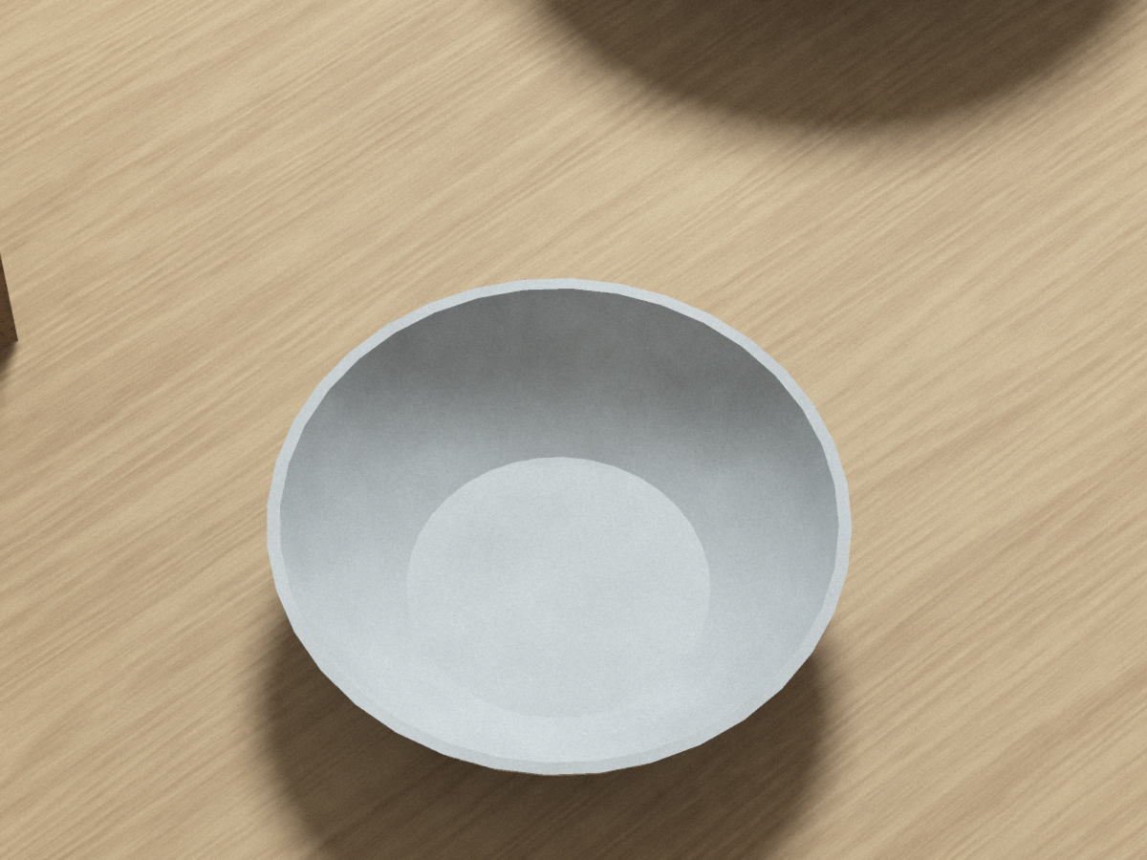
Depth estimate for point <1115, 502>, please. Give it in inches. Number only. 34.6
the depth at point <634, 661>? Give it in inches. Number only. 33.4
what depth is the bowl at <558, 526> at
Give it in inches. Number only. 34.2
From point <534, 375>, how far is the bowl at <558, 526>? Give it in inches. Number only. 1.5
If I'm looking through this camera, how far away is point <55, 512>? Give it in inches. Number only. 34.5
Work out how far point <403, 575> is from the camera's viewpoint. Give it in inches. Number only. 33.9
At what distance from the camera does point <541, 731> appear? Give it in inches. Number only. 32.9
